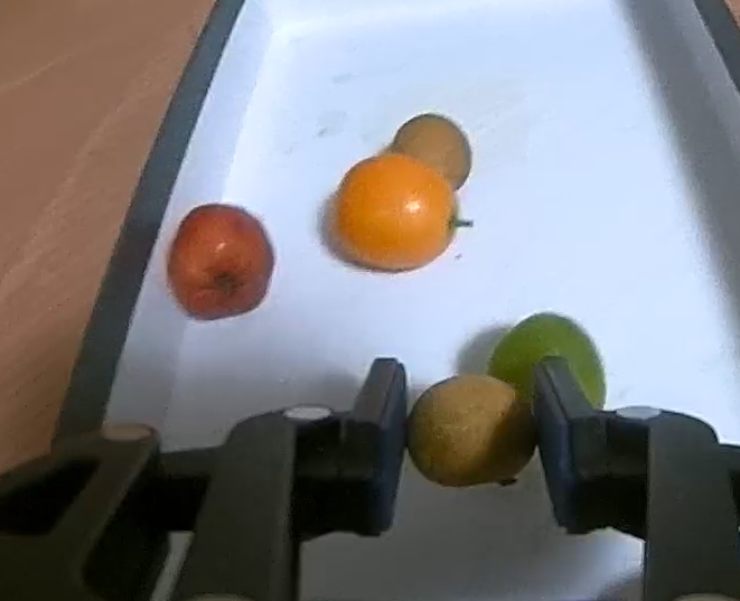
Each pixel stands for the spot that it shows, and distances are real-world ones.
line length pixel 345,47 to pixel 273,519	27.8 centimeters
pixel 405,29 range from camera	32.7 centimeters
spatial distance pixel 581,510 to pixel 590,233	14.4 centimeters
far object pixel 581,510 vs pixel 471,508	pixel 471,508
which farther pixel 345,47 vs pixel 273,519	pixel 345,47
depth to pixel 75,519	7.4 centimeters
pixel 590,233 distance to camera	23.3 centimeters
